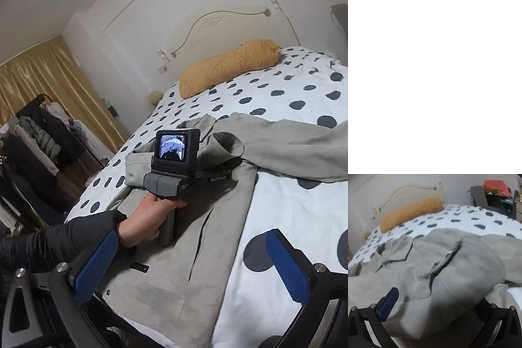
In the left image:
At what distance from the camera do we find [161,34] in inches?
59.89

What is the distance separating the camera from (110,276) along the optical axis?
1.087 feet

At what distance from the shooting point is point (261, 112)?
48.9 cm

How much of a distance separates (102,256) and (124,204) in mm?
460

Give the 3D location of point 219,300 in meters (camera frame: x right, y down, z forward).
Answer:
(0.058, 0.174, 0.189)

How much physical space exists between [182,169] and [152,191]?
63mm

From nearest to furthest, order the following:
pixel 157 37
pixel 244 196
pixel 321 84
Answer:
1. pixel 244 196
2. pixel 321 84
3. pixel 157 37

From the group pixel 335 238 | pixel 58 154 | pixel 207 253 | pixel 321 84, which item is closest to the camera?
pixel 335 238

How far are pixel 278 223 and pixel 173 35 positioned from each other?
204.7 centimetres

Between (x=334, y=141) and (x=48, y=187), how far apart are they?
1.698 metres

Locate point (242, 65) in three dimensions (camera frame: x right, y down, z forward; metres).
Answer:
(0.418, -0.702, 0.911)

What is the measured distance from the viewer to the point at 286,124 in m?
0.332

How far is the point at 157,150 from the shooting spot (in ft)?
1.055

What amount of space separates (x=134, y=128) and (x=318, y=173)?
7.818 ft

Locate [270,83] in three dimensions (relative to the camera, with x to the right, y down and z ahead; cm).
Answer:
(42.9, -42.2, 63.9)

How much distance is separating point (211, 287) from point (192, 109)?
891 millimetres

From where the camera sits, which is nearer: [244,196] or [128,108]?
[244,196]

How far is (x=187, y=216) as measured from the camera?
13.40 inches

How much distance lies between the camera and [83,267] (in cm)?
7.2

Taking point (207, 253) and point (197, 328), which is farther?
point (207, 253)

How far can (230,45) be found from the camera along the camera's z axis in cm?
133.5

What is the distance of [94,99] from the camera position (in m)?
1.974

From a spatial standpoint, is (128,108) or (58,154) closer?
(58,154)
